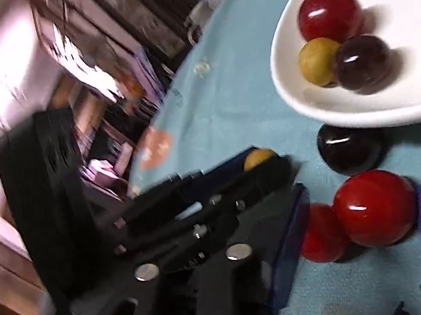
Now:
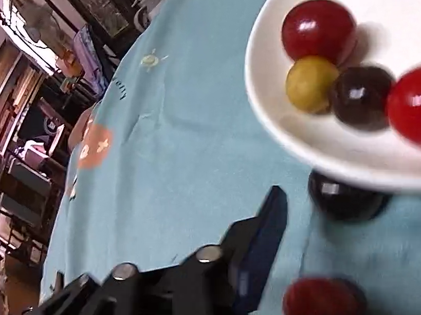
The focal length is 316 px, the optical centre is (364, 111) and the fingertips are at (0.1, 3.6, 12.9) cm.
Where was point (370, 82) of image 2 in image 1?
[366, 51]
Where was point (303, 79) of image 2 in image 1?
[311, 55]
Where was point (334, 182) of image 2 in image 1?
[336, 131]
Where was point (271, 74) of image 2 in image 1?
[293, 59]
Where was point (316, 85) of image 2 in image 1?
[322, 59]
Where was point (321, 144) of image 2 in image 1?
[327, 106]
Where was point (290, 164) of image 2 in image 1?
[310, 133]
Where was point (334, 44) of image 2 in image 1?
[341, 26]
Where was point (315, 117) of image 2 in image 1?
[325, 87]
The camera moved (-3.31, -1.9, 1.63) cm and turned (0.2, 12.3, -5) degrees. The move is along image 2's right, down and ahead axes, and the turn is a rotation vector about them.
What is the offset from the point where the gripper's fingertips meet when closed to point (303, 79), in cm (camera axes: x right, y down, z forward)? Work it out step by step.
In image 1: (311, 55)
Lens distortion: small
Corrected for the turn = (311, 55) rotated by (-0.2, -12.3, 5) degrees = (243, 45)
Disparity in x = 243 − 303 = -60 px
Pixels from centre = 243 − 364 = -121 px
Depth = (focal length × move right − pixels from centre × move ahead) / disparity = (316 × (-3.31) − (-121) × 1.63) / (-60) = (-1045.96 − (-197.23)) / (-60) = -848.73 / (-60) = 14.1 cm
Right of the camera = (x − centre x) × depth / focal length = (303 − 364) × 14.1 / 316 = -2.7 cm
Down from the camera = (y − centre y) × depth / focal length = (79 − 111) × 14.1 / 316 = -1.4 cm
Offset = (right, down, depth) − fingertips = (-2.7, -1.4, 14.1) − (0.1, 3.6, 12.9) = (-2.8, -5.0, 1.2) cm
Between the fingers? no
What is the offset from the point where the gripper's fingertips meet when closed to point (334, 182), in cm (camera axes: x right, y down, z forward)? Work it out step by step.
In image 1: (336, 131)
Lens distortion: small
Corrected for the turn = (336, 131) rotated by (-0.2, -12.3, 5) degrees = (263, 127)
Disparity in x = 263 − 334 = -71 px
Pixels from centre = 263 − 364 = -101 px
Depth = (focal length × move right − pixels from centre × move ahead) / disparity = (316 × (-3.31) − (-101) × 1.63) / (-71) = (-1045.96 − (-164.63)) / (-71) = -881.33 / (-71) = 12.4 cm
Right of the camera = (x − centre x) × depth / focal length = (334 − 364) × 12.4 / 316 = -1.2 cm
Down from the camera = (y − centre y) × depth / focal length = (182 − 111) × 12.4 / 316 = 2.8 cm
Offset = (right, down, depth) − fingertips = (-1.2, 2.8, 12.4) − (0.1, 3.6, 12.9) = (-1.3, -0.8, -0.5) cm
Between the fingers? yes
